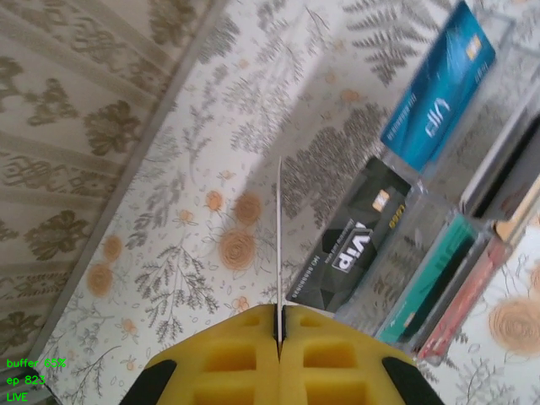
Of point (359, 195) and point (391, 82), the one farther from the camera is point (391, 82).
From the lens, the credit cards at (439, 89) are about 7.3 in away.
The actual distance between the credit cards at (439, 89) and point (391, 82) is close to 4.5 in.
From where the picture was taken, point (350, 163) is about 11.6 in away.
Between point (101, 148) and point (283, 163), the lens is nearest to point (283, 163).
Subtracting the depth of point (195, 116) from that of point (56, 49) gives -3.0 in.
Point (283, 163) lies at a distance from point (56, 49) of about 8.7 in.
